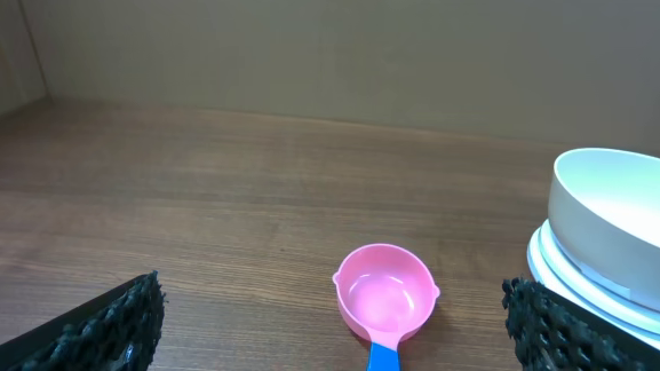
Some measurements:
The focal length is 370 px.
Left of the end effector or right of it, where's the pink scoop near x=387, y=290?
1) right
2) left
1
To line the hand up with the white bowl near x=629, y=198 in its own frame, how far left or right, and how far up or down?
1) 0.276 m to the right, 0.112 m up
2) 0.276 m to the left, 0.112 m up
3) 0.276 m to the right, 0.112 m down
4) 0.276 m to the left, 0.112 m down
3
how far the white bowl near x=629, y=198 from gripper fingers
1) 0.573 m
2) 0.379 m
2
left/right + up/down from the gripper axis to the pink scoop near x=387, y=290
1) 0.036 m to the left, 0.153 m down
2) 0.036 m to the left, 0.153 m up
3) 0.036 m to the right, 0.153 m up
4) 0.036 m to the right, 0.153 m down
4
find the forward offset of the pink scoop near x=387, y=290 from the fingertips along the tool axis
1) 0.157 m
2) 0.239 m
1
